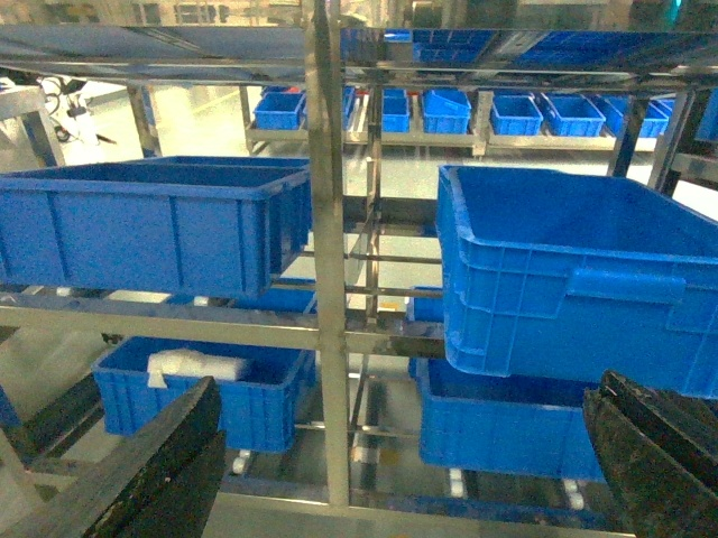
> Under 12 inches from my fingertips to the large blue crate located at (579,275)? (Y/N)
N.
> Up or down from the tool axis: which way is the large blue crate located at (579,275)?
Down.
